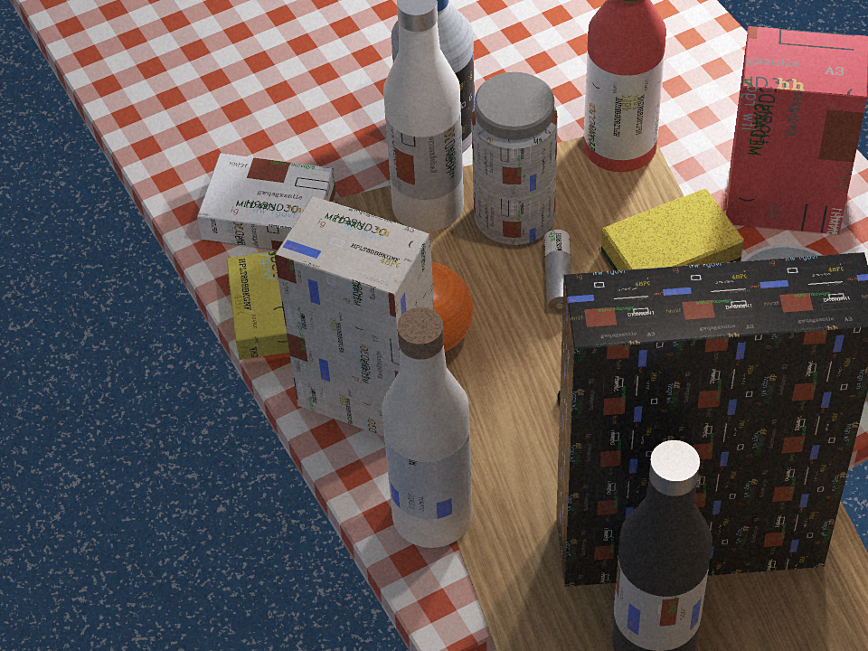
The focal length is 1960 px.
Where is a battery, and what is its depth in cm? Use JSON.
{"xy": [556, 267], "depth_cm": 157.1}
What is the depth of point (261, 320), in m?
1.544
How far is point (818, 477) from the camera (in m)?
1.324
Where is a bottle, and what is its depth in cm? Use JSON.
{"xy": [663, 559], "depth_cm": 125.4}
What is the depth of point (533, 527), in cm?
145.0
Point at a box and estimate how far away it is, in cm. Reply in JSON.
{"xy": [716, 391], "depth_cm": 123.4}
